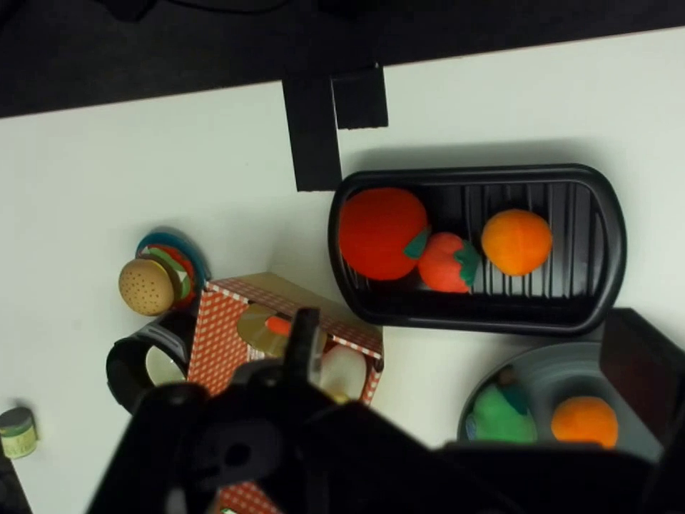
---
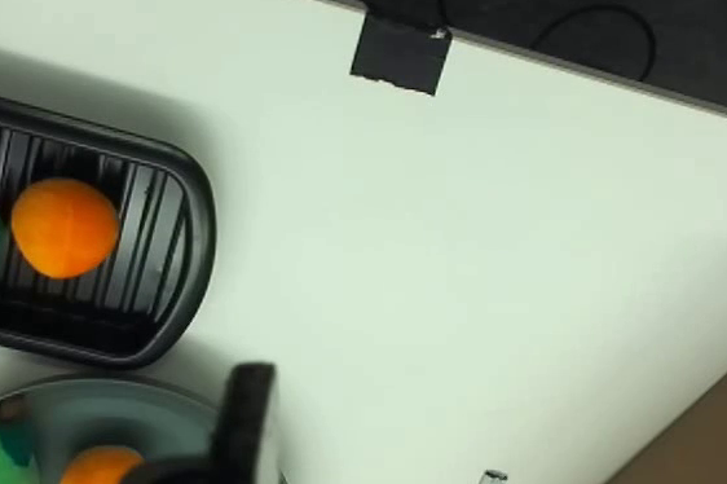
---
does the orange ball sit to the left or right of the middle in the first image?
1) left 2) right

2

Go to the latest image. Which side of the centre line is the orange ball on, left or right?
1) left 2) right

1

